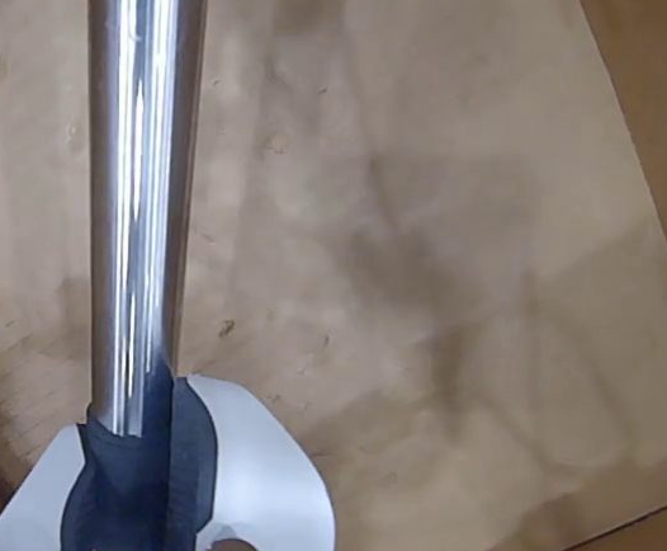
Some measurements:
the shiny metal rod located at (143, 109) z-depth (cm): 8.5
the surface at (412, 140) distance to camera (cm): 18.5
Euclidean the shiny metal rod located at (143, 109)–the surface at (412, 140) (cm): 11.1
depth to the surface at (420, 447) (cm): 21.2
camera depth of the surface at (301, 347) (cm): 19.6
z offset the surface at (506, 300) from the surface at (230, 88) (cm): 2.9
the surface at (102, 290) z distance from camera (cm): 9.4
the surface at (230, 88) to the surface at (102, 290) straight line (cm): 9.5
